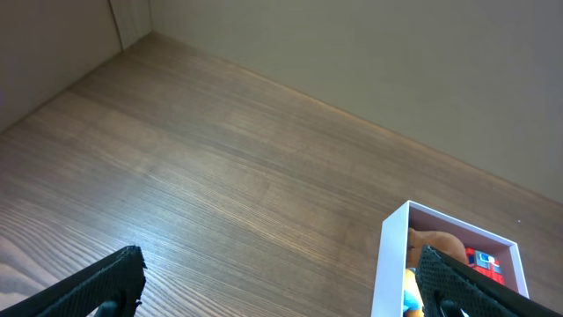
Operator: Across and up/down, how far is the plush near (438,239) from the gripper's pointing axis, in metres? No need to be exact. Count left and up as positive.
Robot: [-0.25, -0.24]
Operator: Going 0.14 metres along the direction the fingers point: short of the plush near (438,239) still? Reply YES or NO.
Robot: YES.
